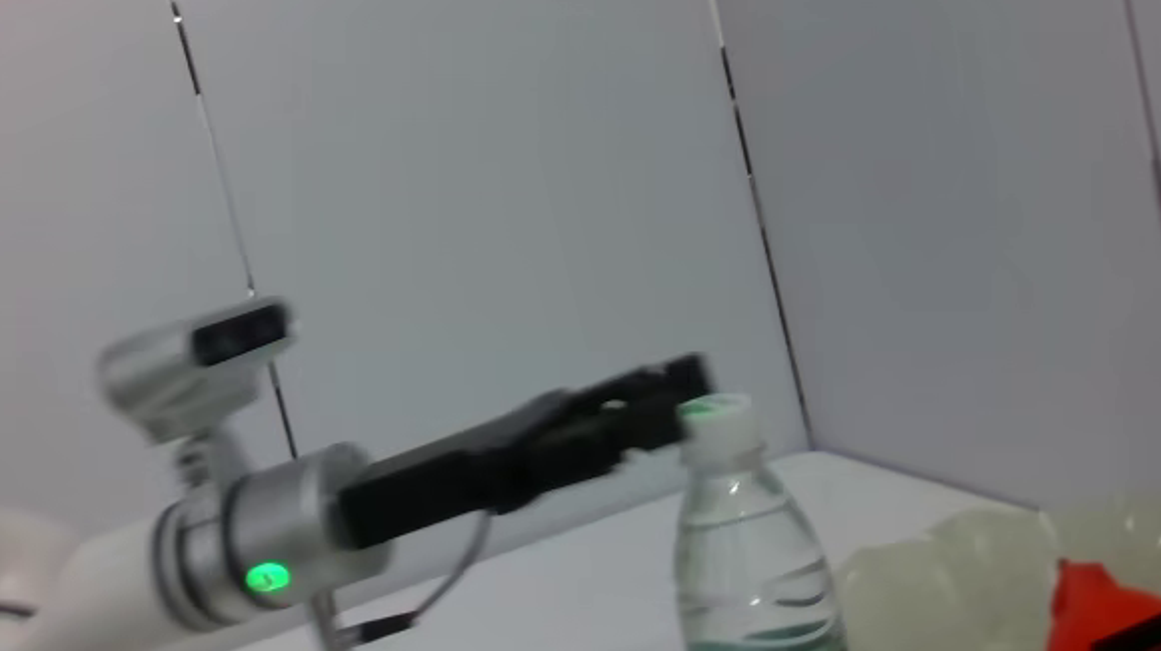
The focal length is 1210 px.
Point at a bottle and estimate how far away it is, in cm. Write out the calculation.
Pixel: (760, 624)
Edge pixels: (677, 586), (824, 557)
Span in pixels = √((824 - 677)² + (586 - 557)²) = 150 px
Actual span ≈ 5.5 cm
Depth = focal length · actual span / span in pixels = 1210 · 5.5 / 150 = 44.4 cm
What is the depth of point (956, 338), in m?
0.783
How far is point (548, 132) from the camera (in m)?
0.926
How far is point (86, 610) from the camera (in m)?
0.508
